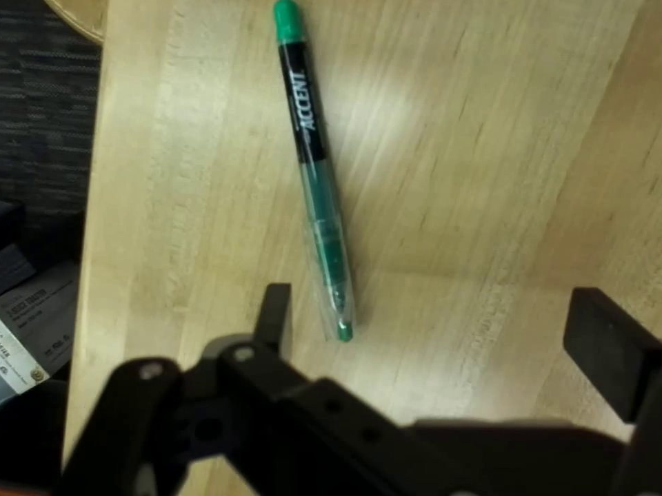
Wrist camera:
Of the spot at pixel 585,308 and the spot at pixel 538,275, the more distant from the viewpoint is the spot at pixel 538,275.
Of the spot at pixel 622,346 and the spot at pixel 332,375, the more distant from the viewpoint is the spot at pixel 332,375.
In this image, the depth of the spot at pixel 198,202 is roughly 0.214 metres.
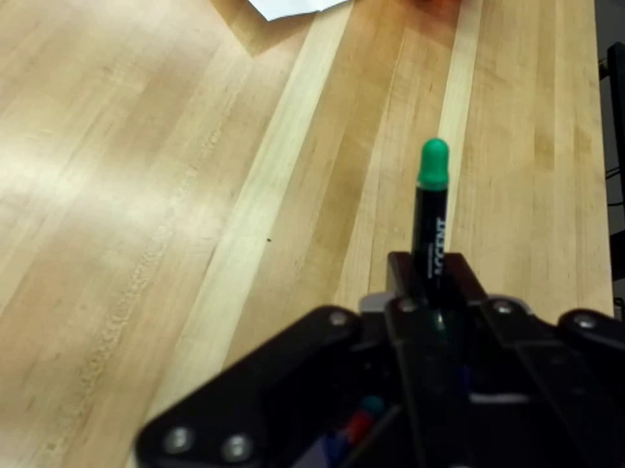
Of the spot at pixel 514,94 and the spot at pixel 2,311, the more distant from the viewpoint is the spot at pixel 514,94.
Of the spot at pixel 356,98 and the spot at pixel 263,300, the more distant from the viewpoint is the spot at pixel 356,98.
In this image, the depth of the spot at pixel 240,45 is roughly 0.351 metres.
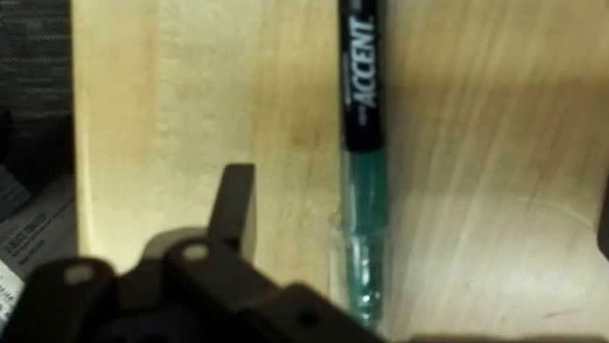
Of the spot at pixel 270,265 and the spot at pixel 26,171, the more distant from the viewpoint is the spot at pixel 26,171.
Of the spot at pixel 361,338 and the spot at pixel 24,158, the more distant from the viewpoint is the spot at pixel 24,158.
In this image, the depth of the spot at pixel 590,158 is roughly 0.153 metres.
